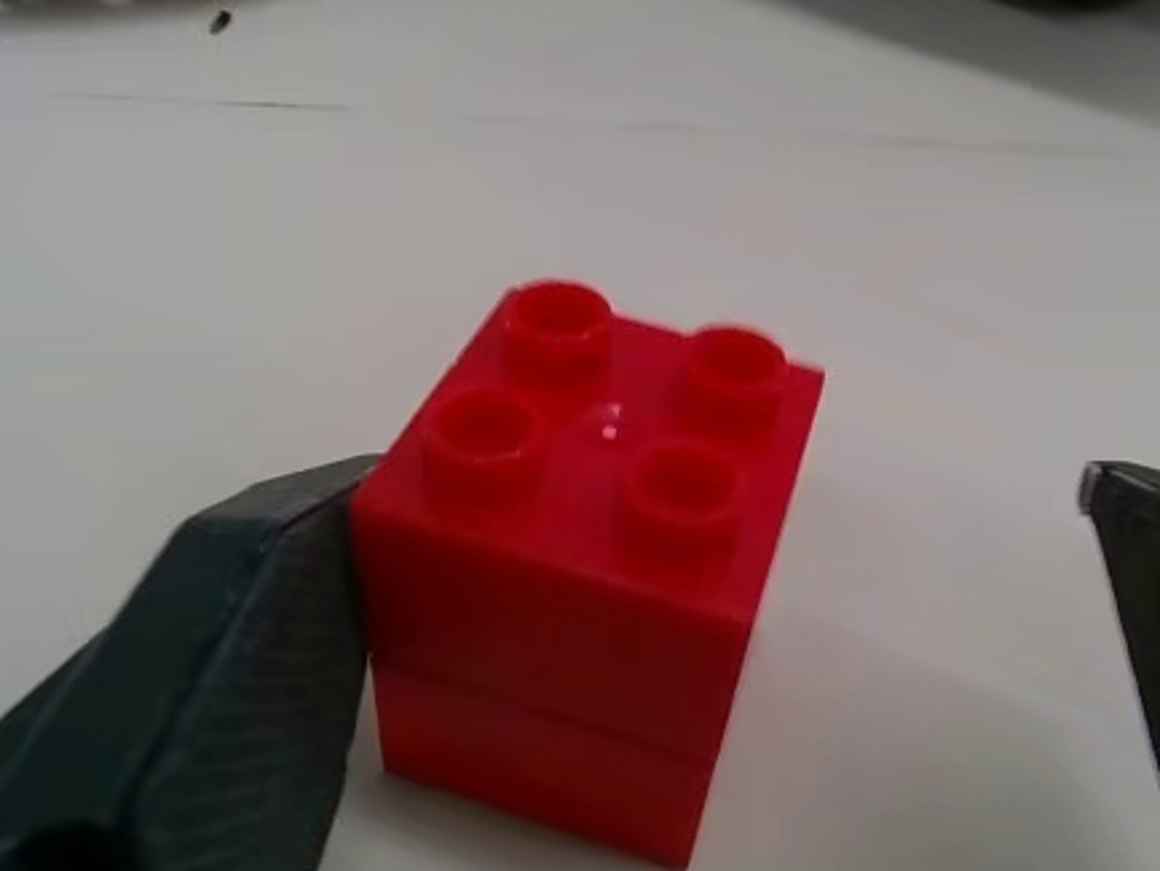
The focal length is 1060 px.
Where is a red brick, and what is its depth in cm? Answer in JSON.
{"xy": [590, 566], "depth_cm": 7.6}
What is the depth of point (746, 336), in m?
0.094
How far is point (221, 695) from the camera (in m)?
0.061
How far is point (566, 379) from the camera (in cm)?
9.2
